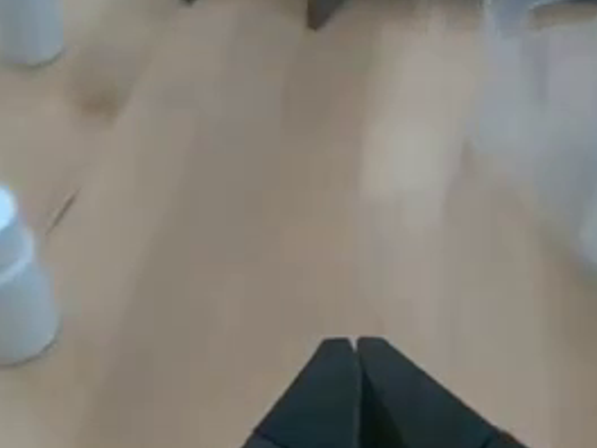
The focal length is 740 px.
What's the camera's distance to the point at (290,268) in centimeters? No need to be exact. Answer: 35 cm.
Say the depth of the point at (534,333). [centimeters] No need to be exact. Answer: 33 cm.
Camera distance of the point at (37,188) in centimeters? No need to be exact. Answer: 38 cm.
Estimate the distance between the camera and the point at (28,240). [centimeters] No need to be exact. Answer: 28 cm.
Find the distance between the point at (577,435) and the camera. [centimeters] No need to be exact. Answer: 30 cm.
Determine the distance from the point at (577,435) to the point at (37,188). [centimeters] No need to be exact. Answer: 28 cm.
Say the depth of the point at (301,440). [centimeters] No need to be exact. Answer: 7 cm.
